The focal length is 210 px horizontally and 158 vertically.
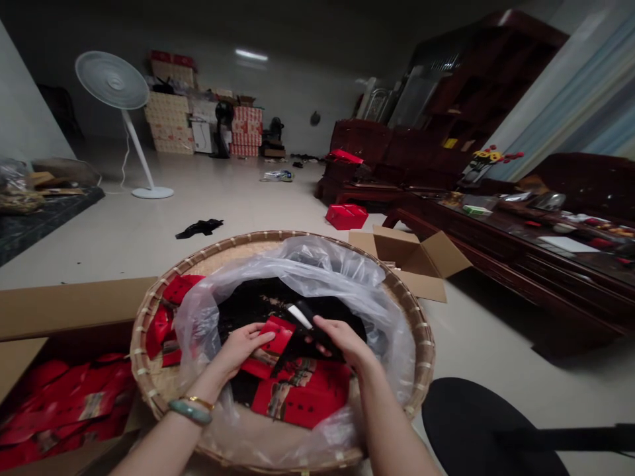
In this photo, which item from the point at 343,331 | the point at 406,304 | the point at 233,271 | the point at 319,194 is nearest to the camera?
the point at 343,331

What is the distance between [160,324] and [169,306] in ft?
0.195

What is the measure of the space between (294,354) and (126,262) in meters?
1.343

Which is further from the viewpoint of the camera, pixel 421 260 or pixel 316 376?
pixel 421 260

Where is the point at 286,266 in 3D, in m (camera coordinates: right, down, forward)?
(-0.071, 0.084, 0.460)

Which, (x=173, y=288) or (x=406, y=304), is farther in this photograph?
(x=406, y=304)

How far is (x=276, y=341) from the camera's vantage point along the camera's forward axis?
1.292ft

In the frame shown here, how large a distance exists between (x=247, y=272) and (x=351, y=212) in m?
1.570

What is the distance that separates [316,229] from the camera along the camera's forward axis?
1791 mm

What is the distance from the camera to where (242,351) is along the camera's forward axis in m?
0.349

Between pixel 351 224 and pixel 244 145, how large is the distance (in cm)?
406.2

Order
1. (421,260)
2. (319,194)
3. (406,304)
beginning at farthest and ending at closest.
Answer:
(319,194) → (421,260) → (406,304)

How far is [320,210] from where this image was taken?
2.182 m

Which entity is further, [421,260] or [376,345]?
[421,260]

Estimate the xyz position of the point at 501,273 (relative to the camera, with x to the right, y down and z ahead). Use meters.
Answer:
(1.027, 0.265, 1.267)

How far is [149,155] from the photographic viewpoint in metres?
3.787

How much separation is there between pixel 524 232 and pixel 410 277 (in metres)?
1.371

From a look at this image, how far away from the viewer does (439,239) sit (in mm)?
1199

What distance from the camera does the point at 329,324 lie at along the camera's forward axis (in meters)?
0.388

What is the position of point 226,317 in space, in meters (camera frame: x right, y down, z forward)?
(-0.219, 0.251, 0.474)

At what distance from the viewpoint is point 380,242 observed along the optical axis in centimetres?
185.2

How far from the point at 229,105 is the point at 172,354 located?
4.890m

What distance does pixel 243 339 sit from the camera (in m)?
0.371
